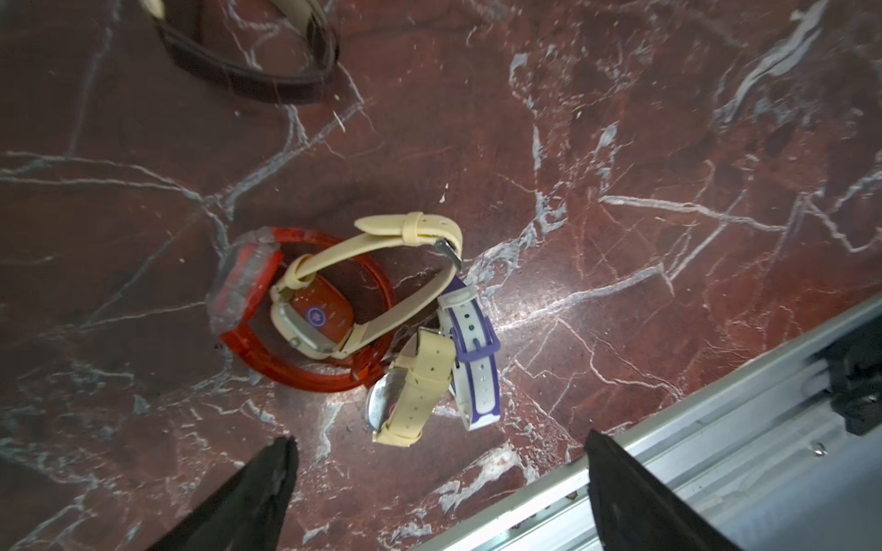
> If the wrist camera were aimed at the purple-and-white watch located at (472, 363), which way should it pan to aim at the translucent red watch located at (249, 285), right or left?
left
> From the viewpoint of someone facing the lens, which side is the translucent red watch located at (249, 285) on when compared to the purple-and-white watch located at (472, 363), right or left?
right
